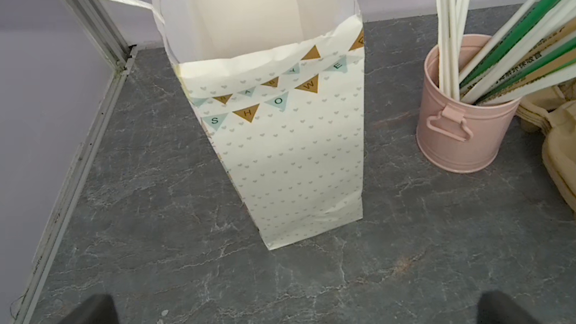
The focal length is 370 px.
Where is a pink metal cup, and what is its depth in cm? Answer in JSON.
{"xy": [460, 134], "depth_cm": 36.8}
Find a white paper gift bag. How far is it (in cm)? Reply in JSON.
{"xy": [255, 5], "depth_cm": 42.3}
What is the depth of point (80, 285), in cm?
42.6
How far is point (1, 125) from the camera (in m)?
0.477
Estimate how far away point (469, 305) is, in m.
0.343
